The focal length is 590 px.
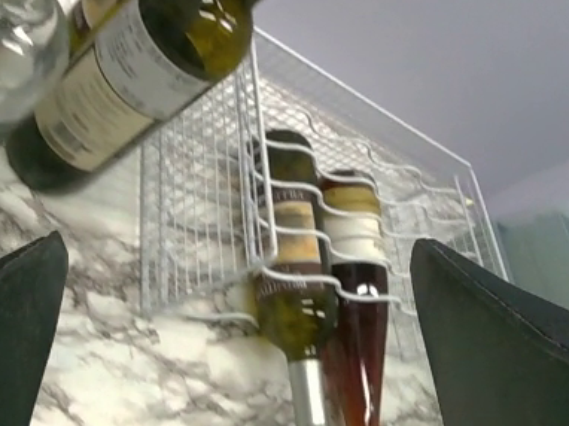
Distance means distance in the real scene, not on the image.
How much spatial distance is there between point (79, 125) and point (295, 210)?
22.3 centimetres

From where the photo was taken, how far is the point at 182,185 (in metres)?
0.549

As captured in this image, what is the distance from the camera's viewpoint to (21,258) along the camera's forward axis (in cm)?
12.4

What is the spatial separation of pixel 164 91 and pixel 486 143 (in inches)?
27.61

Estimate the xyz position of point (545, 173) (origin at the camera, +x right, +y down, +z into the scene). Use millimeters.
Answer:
(454, -69, 1025)

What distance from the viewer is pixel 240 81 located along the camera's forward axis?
45.5cm

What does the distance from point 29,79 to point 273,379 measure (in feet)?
1.142

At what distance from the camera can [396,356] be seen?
703mm

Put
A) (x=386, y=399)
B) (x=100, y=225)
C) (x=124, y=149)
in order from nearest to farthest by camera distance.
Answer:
(x=124, y=149) → (x=100, y=225) → (x=386, y=399)

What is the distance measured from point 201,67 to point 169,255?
21.4cm

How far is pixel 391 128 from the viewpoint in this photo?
86.5 centimetres

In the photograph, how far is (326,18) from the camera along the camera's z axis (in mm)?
666

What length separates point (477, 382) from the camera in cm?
10.7

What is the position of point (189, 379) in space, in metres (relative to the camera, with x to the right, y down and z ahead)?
(-0.076, 0.132, 0.472)

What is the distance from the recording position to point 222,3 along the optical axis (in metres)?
0.321

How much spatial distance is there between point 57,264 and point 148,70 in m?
0.215

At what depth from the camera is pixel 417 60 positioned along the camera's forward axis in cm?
74.1

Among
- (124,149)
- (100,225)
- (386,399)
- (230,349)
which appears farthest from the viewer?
(386,399)

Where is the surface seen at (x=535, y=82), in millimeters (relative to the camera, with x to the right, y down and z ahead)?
(345, -179, 801)

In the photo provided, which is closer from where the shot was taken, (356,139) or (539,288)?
(539,288)

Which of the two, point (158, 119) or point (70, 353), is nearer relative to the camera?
point (158, 119)

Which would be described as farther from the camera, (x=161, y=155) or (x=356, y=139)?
(x=356, y=139)

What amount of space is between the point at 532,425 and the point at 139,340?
39.8 cm
